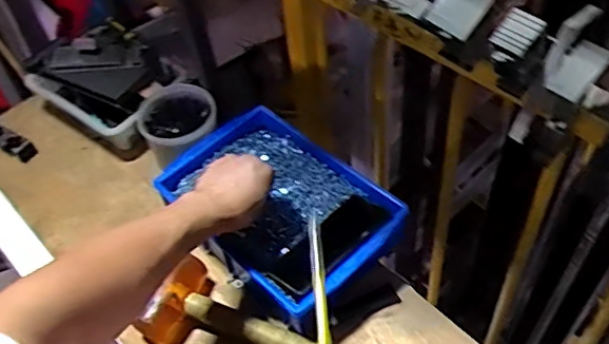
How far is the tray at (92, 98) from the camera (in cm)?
103.4
